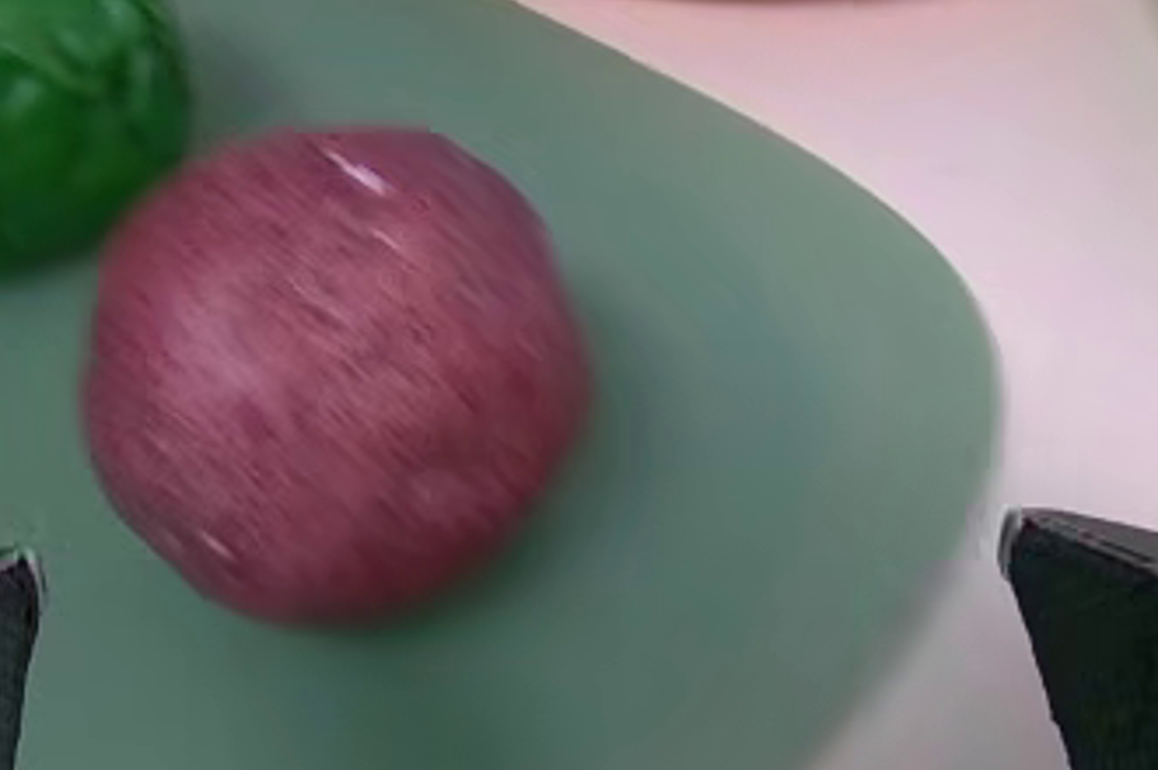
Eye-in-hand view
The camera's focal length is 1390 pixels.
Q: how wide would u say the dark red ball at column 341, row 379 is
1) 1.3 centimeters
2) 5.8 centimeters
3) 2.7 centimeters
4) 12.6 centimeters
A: 2
